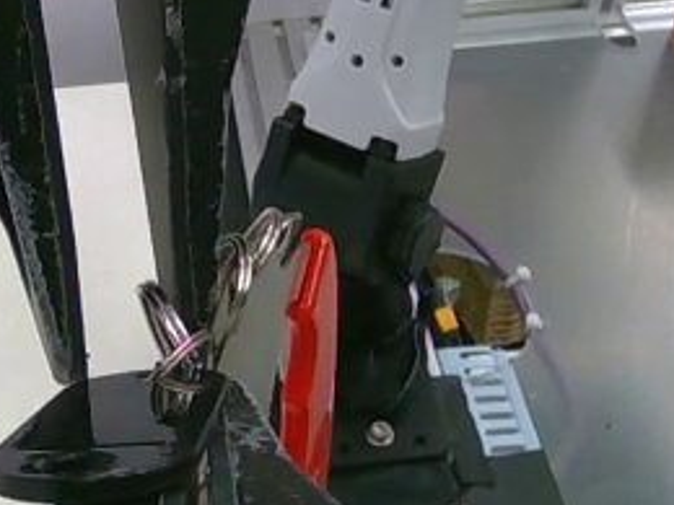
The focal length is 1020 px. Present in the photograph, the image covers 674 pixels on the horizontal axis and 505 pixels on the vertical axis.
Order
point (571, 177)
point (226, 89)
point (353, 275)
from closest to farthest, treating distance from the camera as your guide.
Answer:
point (226, 89), point (353, 275), point (571, 177)

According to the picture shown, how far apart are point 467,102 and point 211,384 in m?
0.621

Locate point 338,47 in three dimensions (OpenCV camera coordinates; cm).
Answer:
(0.0, -9.1, 45.9)

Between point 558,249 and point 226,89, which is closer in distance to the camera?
point 226,89

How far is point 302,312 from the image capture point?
0.190m

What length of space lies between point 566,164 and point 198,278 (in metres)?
0.573

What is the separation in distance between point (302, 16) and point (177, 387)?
70.2 centimetres

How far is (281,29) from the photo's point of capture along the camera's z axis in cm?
79.5

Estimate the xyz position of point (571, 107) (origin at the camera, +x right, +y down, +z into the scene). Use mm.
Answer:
(162, -101, 738)

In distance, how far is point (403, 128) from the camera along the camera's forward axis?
18.05 inches

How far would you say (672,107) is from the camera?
2.432 ft

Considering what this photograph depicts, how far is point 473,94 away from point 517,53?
6.3 cm

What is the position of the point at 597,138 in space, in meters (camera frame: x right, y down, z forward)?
(0.174, -0.076, 0.714)

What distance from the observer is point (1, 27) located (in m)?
0.130

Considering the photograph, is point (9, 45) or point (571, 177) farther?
point (571, 177)

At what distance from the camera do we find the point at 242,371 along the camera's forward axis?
0.160m

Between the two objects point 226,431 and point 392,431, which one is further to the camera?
point 392,431

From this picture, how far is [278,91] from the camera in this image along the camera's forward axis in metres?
0.743

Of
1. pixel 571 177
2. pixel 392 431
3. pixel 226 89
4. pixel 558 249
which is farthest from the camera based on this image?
pixel 571 177

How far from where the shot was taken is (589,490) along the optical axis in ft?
1.716

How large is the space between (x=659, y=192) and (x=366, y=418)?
0.882ft

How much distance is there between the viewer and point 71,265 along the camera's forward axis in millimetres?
147

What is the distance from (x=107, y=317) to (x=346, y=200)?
19.1 cm
